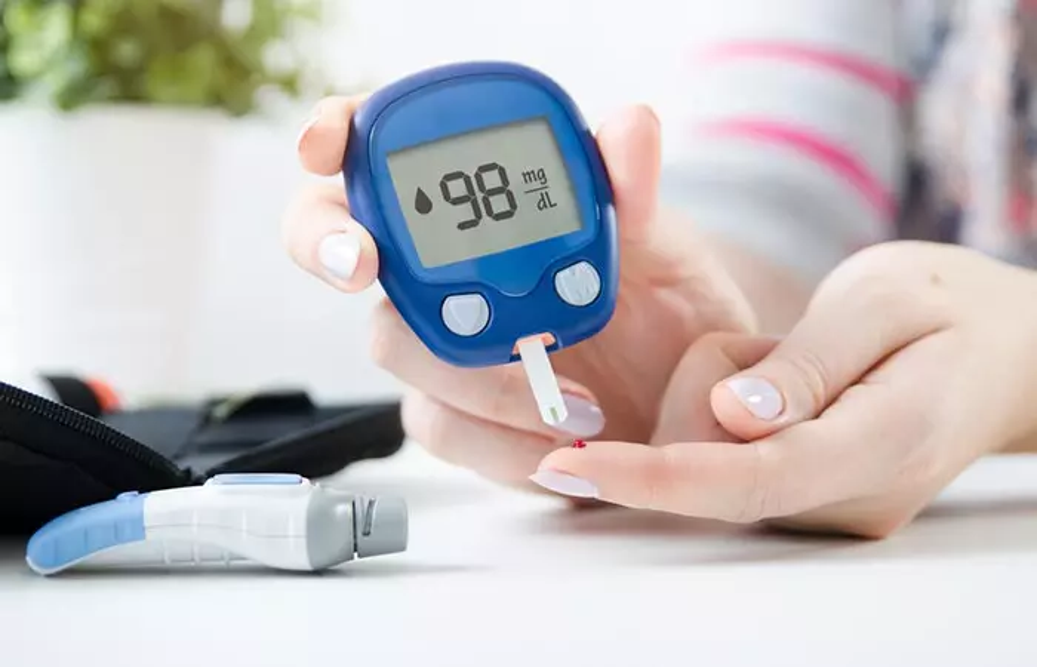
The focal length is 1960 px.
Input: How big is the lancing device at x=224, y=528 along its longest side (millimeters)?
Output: 97 mm
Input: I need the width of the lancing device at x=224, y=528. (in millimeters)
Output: 23 mm
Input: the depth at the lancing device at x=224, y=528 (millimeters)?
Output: 501 mm
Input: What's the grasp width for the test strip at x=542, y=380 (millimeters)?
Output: 8 mm
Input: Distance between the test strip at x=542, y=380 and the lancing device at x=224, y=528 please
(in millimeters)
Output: 96 mm
